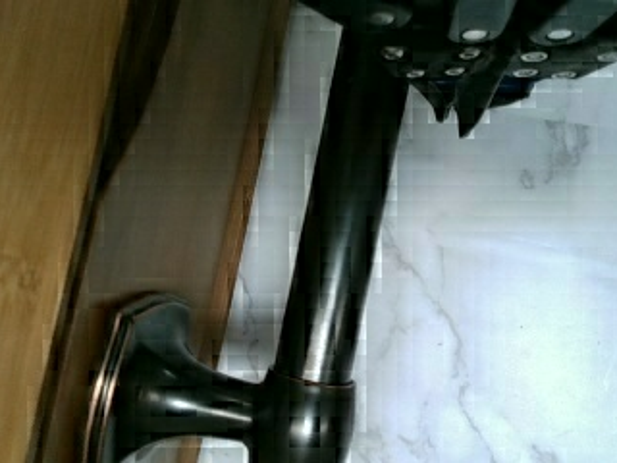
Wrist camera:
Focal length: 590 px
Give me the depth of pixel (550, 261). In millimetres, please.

238

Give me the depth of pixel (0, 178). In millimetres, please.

121

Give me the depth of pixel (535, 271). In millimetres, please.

239

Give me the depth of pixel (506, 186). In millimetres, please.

241

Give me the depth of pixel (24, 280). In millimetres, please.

125

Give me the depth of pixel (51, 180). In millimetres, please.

122

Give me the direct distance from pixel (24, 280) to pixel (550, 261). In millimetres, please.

193

